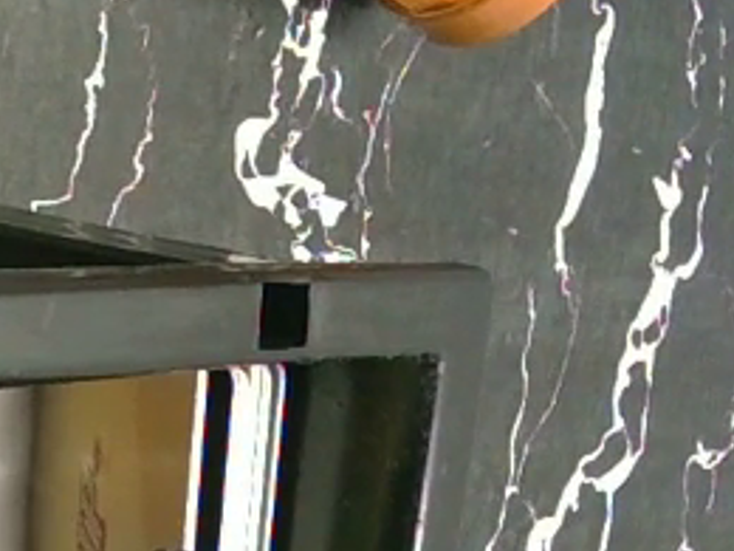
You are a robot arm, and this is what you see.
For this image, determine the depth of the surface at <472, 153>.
~27.0 cm
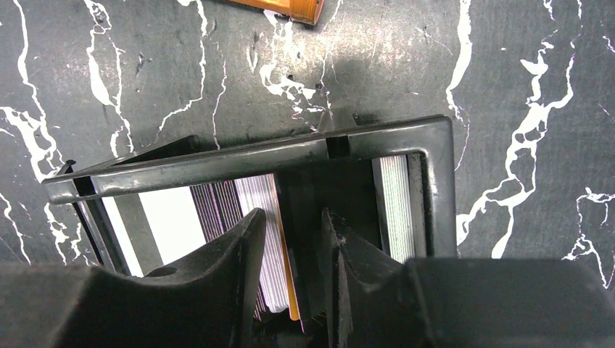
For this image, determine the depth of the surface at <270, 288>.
~16.4 cm
